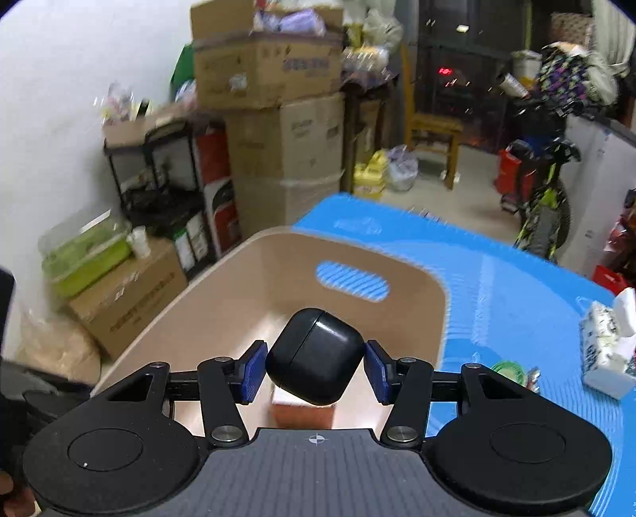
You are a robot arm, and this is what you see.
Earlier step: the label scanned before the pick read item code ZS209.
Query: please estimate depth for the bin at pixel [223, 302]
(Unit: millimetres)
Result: From where the picture was taken, the bin at pixel [223, 302] is about 277 millimeters away.
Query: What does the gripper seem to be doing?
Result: It seems to be moving a small black case into or out of a plastic container.
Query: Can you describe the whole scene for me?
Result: A gripper with black and blue fingers holds a small dark item above a beige plastic container on a blue surface. Behind it is a cluttered room with stacked cardboard boxes, a black shelf, a wooden chair and a bicycle. A tissue box sits on the right side of the blue surface.
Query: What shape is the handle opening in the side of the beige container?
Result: A rounded, elongated oval
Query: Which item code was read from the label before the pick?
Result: ZS209
